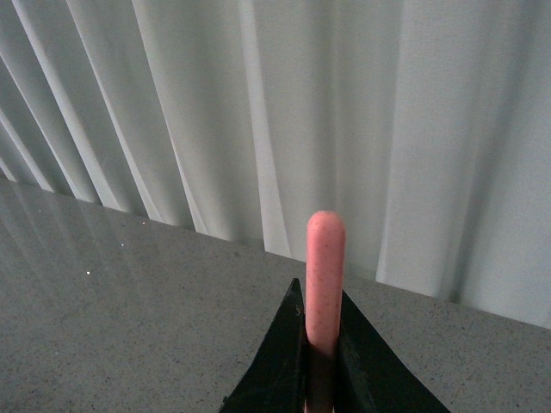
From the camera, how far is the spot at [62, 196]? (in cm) Estimated at 90.2 cm.
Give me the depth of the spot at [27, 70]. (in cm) Somewhere near 64.9 cm.
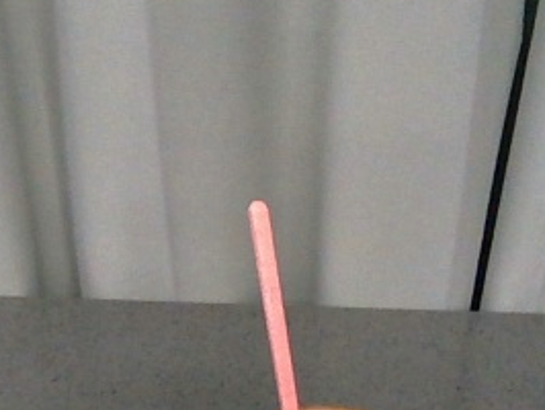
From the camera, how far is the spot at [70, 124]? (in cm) Estimated at 60.4 cm.
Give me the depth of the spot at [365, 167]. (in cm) Somewhere near 59.7 cm.
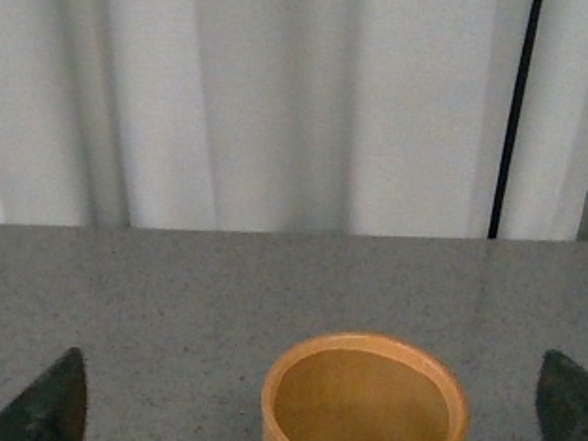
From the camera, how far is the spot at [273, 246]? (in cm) Estimated at 63.6 cm.
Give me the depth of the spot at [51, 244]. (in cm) Somewhere near 62.9 cm.
